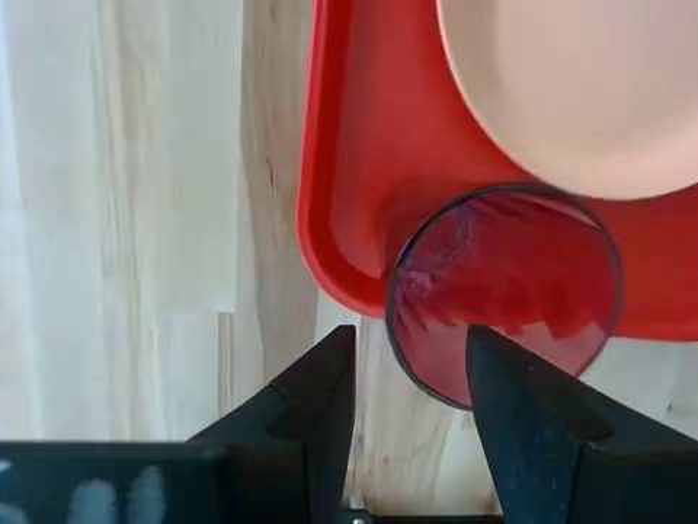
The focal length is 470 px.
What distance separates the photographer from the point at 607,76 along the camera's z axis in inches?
11.93

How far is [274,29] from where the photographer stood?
0.955 feet

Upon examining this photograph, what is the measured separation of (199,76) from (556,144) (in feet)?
0.760

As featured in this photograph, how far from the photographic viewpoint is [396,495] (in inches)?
14.98

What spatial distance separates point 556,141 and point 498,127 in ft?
0.158

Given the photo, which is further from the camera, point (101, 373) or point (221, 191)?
point (101, 373)

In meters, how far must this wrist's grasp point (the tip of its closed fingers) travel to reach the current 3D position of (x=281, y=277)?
0.230

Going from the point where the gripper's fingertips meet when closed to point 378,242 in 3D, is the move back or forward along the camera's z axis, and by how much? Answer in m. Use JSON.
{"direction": "forward", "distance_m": 0.217}

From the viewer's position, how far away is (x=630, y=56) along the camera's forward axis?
301 mm

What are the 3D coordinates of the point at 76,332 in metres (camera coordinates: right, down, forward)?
(-0.186, 0.048, 0.330)

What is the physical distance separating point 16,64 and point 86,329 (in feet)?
0.555

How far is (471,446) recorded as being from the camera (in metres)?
0.374

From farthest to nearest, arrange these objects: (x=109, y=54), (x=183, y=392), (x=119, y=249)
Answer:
1. (x=183, y=392)
2. (x=119, y=249)
3. (x=109, y=54)

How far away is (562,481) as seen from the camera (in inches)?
2.49

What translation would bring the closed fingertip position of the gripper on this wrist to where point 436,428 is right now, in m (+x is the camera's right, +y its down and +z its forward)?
(0.054, 0.112, 0.259)

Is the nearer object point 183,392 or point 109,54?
point 109,54

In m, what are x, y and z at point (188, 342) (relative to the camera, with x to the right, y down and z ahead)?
(-0.113, 0.057, 0.337)

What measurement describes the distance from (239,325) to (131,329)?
2.87 inches

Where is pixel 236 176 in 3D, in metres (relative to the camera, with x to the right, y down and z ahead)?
(-0.073, -0.055, 0.311)

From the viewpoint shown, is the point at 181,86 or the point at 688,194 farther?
the point at 688,194

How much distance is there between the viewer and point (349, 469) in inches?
14.61

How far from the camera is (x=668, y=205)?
33.2cm

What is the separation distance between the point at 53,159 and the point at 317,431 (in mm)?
312

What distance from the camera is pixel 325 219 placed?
31.4 cm

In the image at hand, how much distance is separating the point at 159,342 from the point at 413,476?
223 mm

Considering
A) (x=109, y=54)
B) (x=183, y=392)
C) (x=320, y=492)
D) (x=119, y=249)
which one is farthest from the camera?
(x=183, y=392)

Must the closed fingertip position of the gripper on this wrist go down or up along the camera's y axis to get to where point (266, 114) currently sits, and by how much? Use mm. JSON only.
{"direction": "up", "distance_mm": 114}
